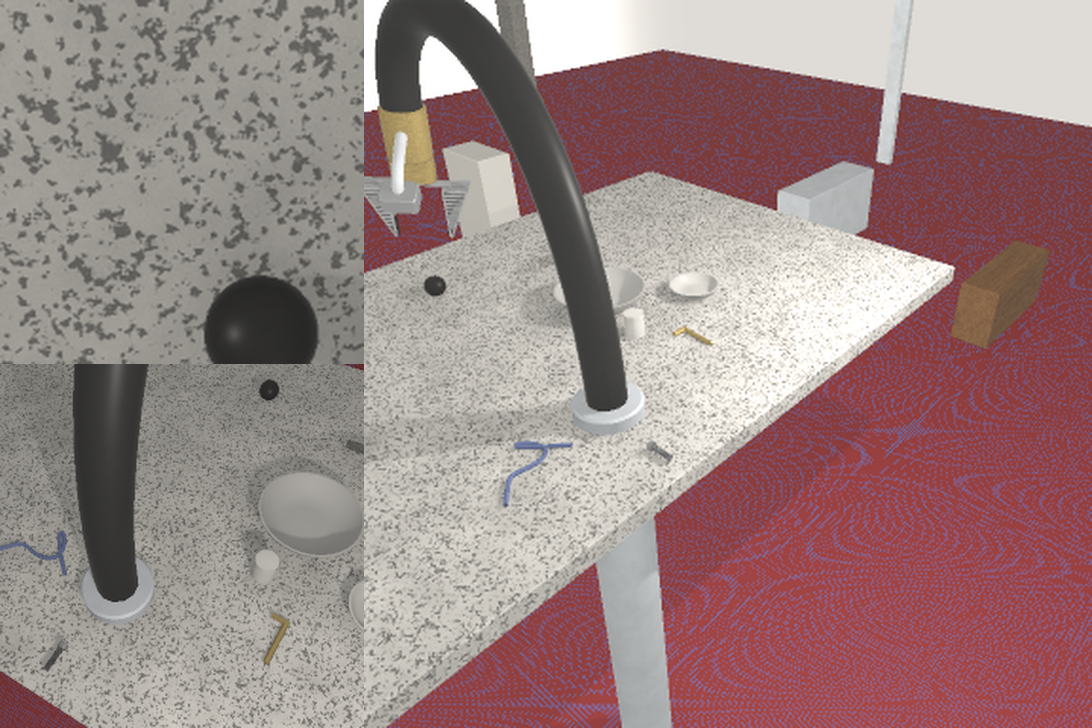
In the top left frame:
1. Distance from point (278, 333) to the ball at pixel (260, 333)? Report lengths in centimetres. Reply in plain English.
Measured in 3D, the distance from the ball at pixel (260, 333) to point (278, 333) is 0.5 cm.
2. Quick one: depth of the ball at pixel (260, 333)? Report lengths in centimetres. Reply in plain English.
The depth of the ball at pixel (260, 333) is 20.9 cm.
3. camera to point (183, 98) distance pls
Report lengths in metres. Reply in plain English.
Along the camera's viewing axis, point (183, 98) is 0.213 m out.
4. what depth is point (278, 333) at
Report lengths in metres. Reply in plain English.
The depth of point (278, 333) is 0.209 m.
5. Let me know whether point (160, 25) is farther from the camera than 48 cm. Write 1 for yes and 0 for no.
0
